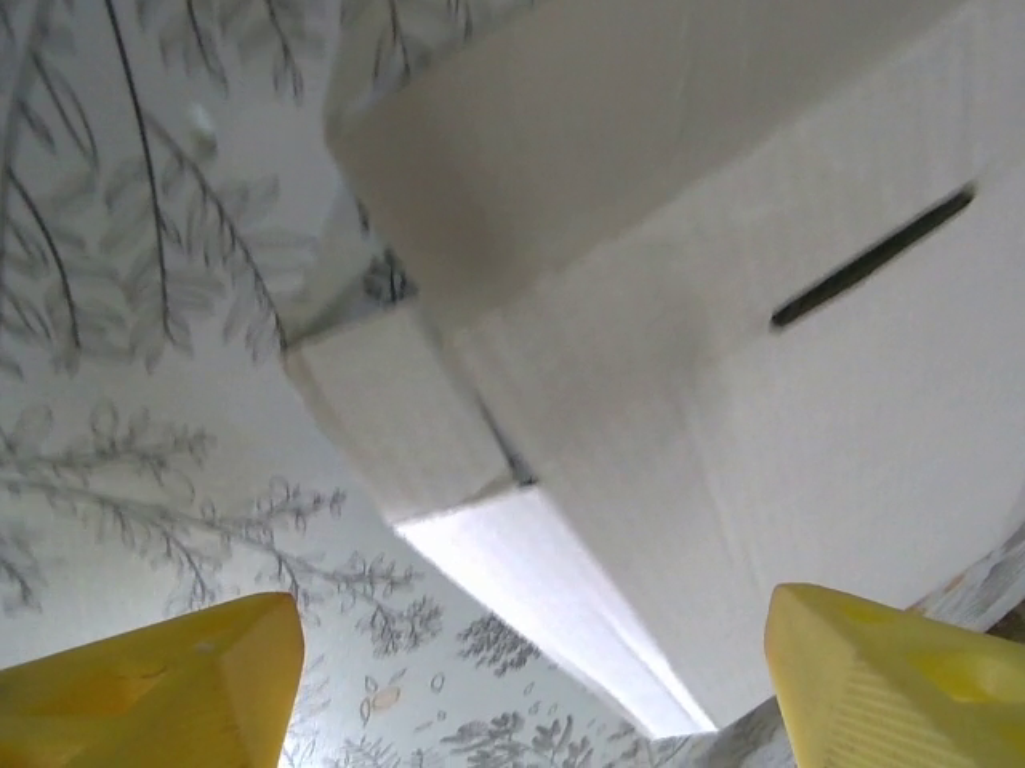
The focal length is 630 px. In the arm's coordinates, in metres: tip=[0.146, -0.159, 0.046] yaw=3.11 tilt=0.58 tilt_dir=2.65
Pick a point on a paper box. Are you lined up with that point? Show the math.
Paper box: pixel (617, 184)
Where the gripper would land: (472, 526)
Gap right in the picture: about 0.026 m
Gap up in the picture: about 0.053 m
Picture right, in the arm's axes = (cos(yaw), sin(yaw)) = (cos(3.11), sin(3.11)) = (-1.000, 0.032)
Picture up, in the arm's axes = (-sin(yaw), cos(yaw)) = (-0.032, -1.000)
Move = gap right * picture right + gap up * picture up = 0.026 * (-1.000, 0.032) + 0.053 * (-0.032, -1.000) = (-0.028, -0.052) m
Target = tip + move = (0.146, -0.159) + (-0.028, -0.052) = (0.118, -0.211) m
Length of the move = sqrt((-0.028)^2 + (-0.052)^2) = 0.059 m
Lined up (within 0.02 m)? 0.059 >= 0.02, so no
